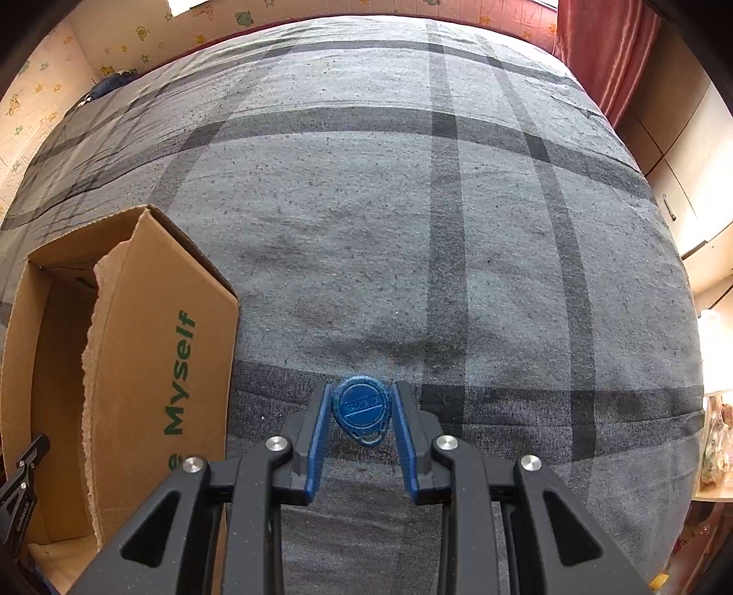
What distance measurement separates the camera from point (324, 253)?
8.13 inches

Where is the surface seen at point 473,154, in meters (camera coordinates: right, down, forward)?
(0.112, -0.165, 0.235)

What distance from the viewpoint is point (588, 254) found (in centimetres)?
19.4

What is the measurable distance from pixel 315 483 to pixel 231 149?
33.6 centimetres

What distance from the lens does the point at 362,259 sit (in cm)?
20.4

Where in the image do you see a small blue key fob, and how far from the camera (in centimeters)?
(362, 410), 11.7 centimeters

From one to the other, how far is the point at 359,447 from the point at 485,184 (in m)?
0.242

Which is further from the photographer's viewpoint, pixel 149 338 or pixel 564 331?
pixel 564 331

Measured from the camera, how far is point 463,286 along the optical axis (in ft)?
0.631

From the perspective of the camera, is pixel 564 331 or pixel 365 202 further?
pixel 365 202

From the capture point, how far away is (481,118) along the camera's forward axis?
25.8 cm

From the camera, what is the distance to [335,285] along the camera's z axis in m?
0.198

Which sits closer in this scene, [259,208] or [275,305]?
[275,305]

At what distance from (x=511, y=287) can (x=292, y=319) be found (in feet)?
0.529

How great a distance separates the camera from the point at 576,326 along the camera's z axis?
0.176 m

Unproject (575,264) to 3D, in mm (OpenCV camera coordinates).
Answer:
(187, -46, 192)

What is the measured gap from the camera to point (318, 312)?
0.192 m

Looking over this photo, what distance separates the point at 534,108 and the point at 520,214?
25.5 centimetres
